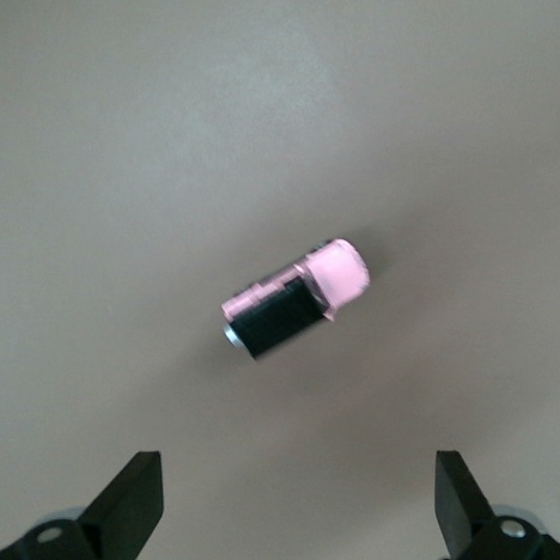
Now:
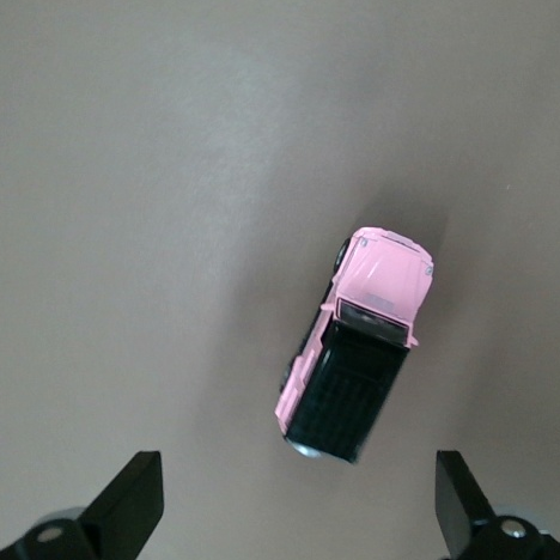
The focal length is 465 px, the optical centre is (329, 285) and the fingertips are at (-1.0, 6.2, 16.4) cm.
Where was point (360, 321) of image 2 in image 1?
[311, 284]
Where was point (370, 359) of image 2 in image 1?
[309, 307]
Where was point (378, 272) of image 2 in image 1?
[334, 266]
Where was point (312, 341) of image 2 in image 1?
[274, 279]
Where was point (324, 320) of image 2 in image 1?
[290, 273]
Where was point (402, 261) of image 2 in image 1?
[349, 268]
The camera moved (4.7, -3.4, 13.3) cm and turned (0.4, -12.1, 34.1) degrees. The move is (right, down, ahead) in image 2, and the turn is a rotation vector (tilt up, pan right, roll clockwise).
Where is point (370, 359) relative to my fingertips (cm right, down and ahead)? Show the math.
Match in image 1: (309, 307)
Lens distortion: small
With the camera's turn undone = (309, 307) rotated by (-0.4, 12.1, -34.1) degrees = (419, 289)
Parallax in y = 289 - 359 = -70 px
Pixels from centre = 289 - 285 = 4 px
Depth = (focal length × move down - pixels from centre × move ahead) / parallax = (465 × (-3.4) - 4 × 13.3) / (-70) = (-1581 - 53.2) / (-70) = -1634.2 / (-70) = 23.3 cm
Right of the camera = (x - centre x) × depth / focal length = (370 - 329) × 23.3 / 465 = 2.1 cm
Down from the camera = (y - centre y) × depth / focal length = (359 - 285) × 23.3 / 465 = 3.7 cm
From the fingertips = (right, down, depth) - fingertips = (2.1, 3.7, 23.3) - (-1.0, 6.2, 16.4) = (3.1, -2.5, 6.9) cm
Between the fingers? no
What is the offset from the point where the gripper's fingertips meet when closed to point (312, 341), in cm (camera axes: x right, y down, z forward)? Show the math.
Match in image 1: (274, 279)
Lens distortion: small
With the camera's turn undone = (274, 279) rotated by (-0.4, 12.1, -34.1) degrees = (374, 285)
Parallax in x = 374 - 312 = 62 px
Pixels from centre = 374 - 329 = 45 px
Depth = (focal length × move right - pixels from centre × move ahead) / parallax = (465 × 4.7 - 45 × 13.3) / 62 = (2185.5 - 598.5) / 62 = 1587 / 62 = 25.6 cm
Right of the camera = (x - centre x) × depth / focal length = (312 - 329) × 25.6 / 465 = -0.9 cm
Down from the camera = (y - centre y) × depth / focal length = (341 - 285) × 25.6 / 465 = 3.1 cm
From the fingertips = (right, down, depth) - fingertips = (-0.9, 3.1, 25.6) - (-1.0, 6.2, 16.4) = (0.1, -3.1, 9.2) cm
Between the fingers? no
